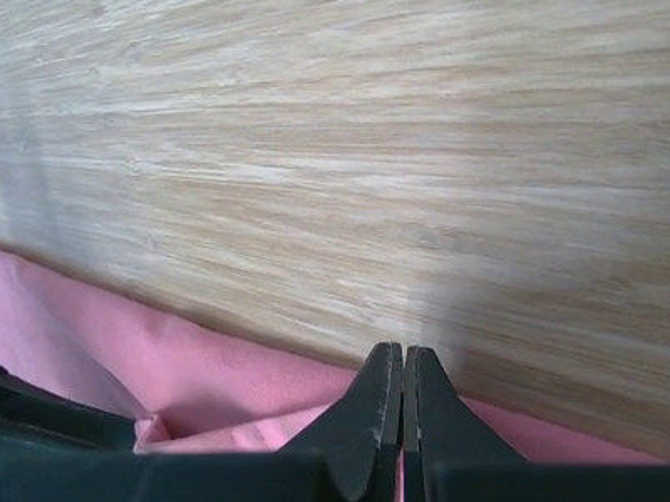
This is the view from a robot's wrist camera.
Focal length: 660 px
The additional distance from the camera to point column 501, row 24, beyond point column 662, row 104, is 2.0 centimetres.
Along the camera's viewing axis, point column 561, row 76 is 11.5 centimetres out.
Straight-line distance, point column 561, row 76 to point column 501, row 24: 1.6 centimetres.
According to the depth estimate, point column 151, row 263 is 26.5 centimetres from the camera.
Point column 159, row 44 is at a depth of 22.2 centimetres.
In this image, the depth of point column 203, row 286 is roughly 23.7 centimetres.
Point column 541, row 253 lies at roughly 12.6 centimetres from the camera.
